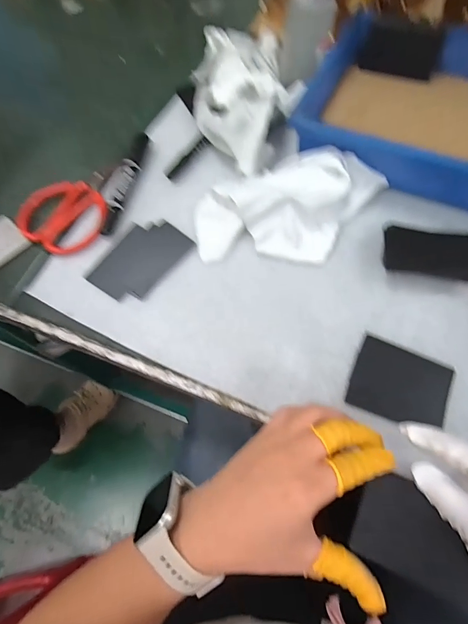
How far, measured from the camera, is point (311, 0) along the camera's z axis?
0.401 meters

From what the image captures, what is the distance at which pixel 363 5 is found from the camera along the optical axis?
0.485m

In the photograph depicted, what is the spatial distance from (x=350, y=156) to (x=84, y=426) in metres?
0.959

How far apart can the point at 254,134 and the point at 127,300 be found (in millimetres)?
229

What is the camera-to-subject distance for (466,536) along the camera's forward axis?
0.215m

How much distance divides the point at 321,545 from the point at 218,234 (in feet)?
0.964

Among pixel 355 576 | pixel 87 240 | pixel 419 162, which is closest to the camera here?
pixel 355 576

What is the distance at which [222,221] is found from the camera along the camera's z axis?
40.0 centimetres

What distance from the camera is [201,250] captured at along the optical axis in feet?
1.269

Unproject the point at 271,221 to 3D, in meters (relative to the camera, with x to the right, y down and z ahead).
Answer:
(0.039, -0.096, 0.376)

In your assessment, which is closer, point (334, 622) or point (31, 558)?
point (334, 622)

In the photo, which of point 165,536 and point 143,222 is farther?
point 143,222

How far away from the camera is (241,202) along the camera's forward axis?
0.365 meters

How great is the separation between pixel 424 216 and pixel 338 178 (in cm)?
10.1

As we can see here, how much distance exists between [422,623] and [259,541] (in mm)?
286

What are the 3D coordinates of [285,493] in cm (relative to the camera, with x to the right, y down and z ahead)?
(3.1, 10.9, 21.6)

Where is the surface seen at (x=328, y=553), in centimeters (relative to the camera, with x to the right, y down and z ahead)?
(5.9, 15.1, 22.5)

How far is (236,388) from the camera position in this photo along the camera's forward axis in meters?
0.334

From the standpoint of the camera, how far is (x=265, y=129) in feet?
1.292

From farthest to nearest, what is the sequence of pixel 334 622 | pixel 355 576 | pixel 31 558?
pixel 31 558 → pixel 334 622 → pixel 355 576

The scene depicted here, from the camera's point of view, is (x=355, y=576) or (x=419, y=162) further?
(x=419, y=162)

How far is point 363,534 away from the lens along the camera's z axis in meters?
0.394

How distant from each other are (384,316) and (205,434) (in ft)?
0.858
